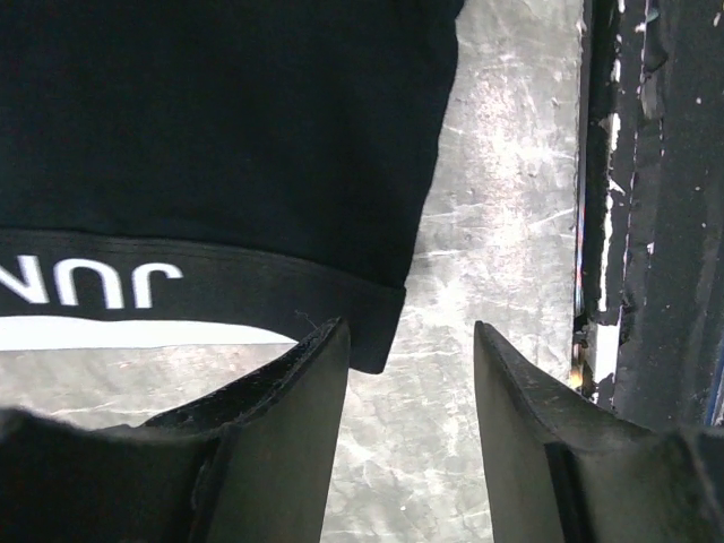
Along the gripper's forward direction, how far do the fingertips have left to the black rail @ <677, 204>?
2.1 in

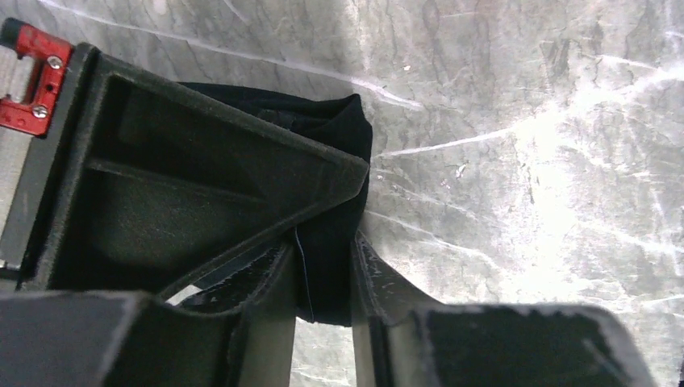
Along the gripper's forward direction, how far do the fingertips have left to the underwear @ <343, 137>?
0.9 in

